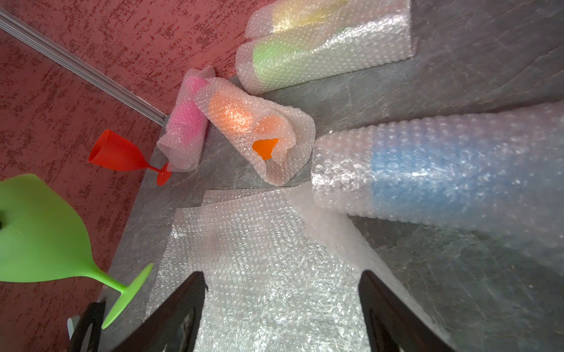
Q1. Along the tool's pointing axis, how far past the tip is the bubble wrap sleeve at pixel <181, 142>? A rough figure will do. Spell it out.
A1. three hundred seventy millimetres

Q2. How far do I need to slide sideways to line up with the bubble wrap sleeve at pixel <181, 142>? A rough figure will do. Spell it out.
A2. two hundred twenty-seven millimetres left

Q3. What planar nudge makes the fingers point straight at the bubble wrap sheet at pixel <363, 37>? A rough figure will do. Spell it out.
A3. one hundred twelve millimetres right and one hundred twenty-one millimetres up

